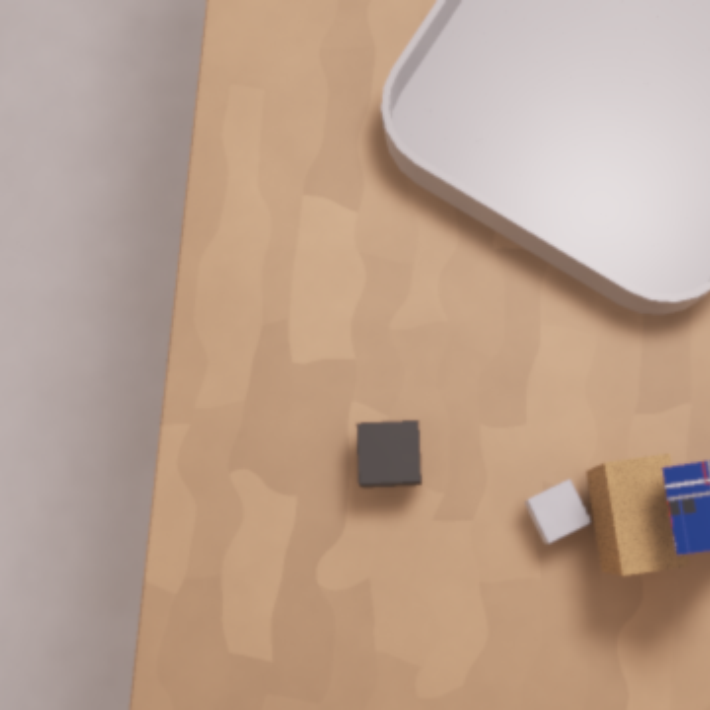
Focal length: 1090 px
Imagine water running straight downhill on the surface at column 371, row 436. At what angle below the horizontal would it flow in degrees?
0
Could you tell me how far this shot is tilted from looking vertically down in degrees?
11
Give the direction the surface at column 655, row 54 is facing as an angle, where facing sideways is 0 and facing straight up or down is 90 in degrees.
90
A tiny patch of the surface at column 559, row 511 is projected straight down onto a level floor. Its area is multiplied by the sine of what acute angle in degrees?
90
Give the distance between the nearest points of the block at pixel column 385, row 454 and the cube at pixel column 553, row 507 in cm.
6.4
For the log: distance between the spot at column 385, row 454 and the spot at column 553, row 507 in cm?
10.5
